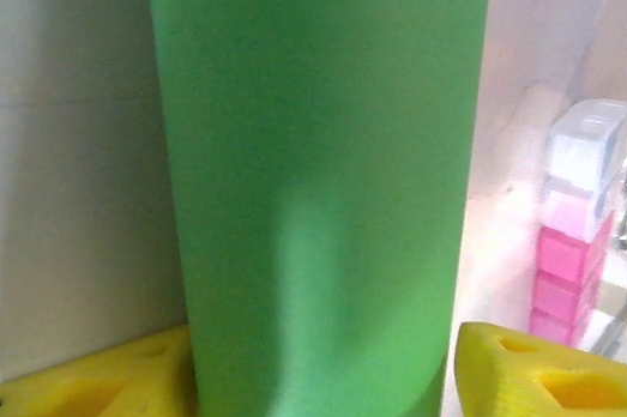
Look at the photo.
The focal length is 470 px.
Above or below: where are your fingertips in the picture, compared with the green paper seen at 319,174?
Below
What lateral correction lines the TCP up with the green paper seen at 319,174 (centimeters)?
Left 0.2cm
